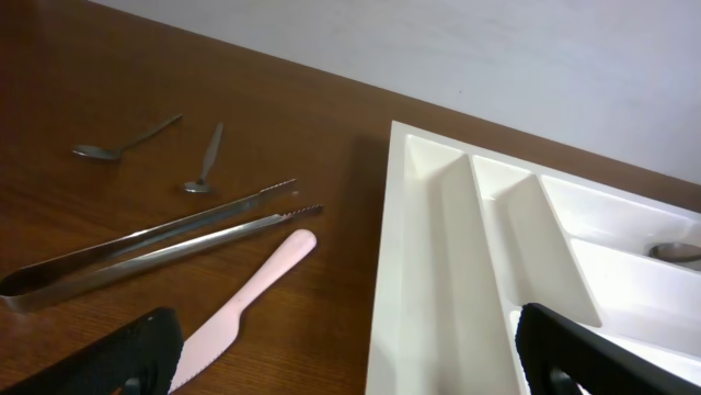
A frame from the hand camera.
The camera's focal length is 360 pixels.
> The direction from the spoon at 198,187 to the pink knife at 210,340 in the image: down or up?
down
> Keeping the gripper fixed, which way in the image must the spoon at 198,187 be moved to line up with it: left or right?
right
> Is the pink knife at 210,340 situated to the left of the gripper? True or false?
true
